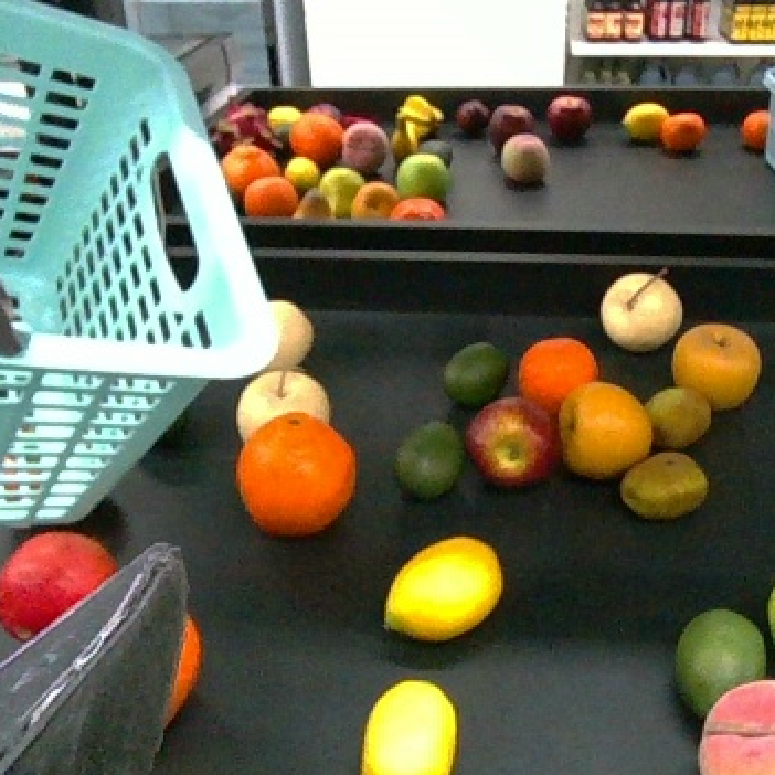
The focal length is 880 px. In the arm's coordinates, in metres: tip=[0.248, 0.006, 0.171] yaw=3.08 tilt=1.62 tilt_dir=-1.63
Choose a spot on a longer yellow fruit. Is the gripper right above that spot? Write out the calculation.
Longer yellow fruit: at (411, 745)
Spot straight below the gripper: below the image
Gap right in the image: about -0.050 m
Gap up in the image: about 0.274 m
Image right, in the arm's axes = (cos(yaw), sin(yaw)) = (cos(3.08), sin(3.08)) = (-0.998, 0.062)
Image up, in the arm's axes = (-sin(yaw), cos(yaw)) = (-0.062, -0.998)
Move = gap right * image right + gap up * image up = -0.050 * (-0.998, 0.062) + 0.274 * (-0.062, -0.998) = (0.033, -0.277) m
Goal = tip + move = (0.248, 0.006) + (0.033, -0.277) = (0.281, -0.271) m
Distance to move = sqrt(0.033^2 + (-0.277)^2) = 0.279 m
Lined up (within 0.02 m)? 0.279 >= 0.02, so no
